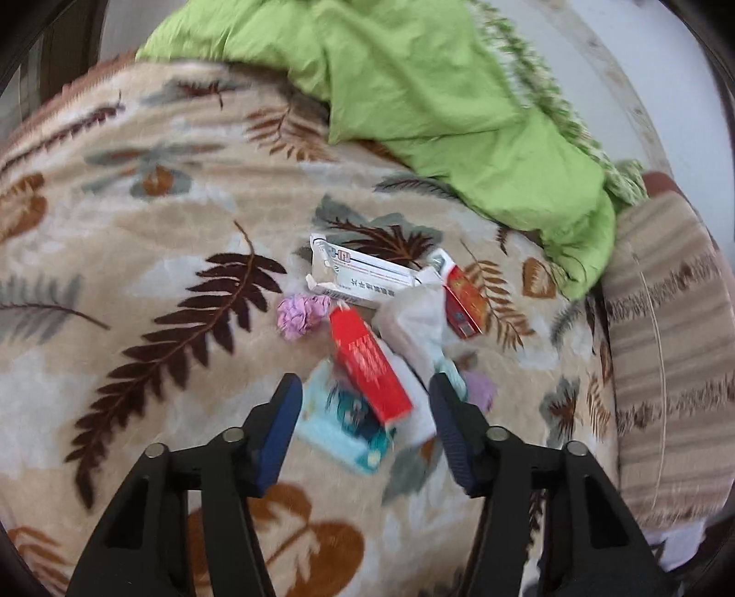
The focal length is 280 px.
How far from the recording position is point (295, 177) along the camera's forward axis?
0.268m

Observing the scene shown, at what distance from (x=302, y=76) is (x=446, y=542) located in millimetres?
528

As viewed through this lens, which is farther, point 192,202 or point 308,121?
point 308,121

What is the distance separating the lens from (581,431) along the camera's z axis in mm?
328

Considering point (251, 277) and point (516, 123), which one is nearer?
point (251, 277)

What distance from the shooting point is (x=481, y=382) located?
22.1cm

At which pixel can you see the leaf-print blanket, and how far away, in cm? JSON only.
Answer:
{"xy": [152, 257], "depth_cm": 16.4}

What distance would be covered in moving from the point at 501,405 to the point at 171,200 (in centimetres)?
38.1

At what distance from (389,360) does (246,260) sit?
132 millimetres

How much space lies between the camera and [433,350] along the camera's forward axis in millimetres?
188

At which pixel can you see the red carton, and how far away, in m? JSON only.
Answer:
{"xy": [370, 368], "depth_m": 0.157}

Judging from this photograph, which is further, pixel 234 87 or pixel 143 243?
pixel 234 87

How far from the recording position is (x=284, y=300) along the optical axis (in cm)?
20.7

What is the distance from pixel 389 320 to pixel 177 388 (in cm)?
15.2

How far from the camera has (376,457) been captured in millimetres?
171

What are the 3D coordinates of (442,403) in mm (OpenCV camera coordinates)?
(28, 36, 98)

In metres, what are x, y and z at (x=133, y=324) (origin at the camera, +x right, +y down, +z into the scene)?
(-0.155, 0.012, 0.140)

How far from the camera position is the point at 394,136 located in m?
0.347

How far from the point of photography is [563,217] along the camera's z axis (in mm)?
447
